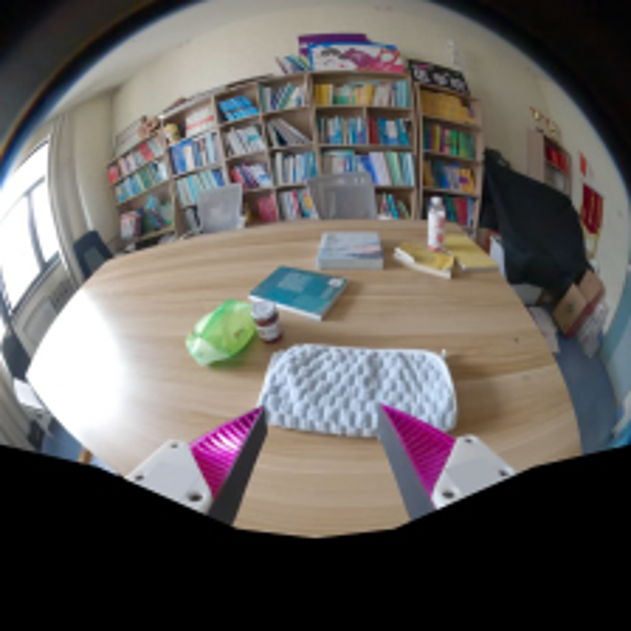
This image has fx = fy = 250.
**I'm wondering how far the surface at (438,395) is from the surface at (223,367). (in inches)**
18 inches

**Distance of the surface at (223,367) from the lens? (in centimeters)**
53 centimeters

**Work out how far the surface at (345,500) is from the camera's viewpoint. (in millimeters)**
295 millimeters

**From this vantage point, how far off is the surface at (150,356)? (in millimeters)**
580 millimeters

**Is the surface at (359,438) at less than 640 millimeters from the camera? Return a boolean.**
True

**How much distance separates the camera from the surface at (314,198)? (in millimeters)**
1421 millimeters

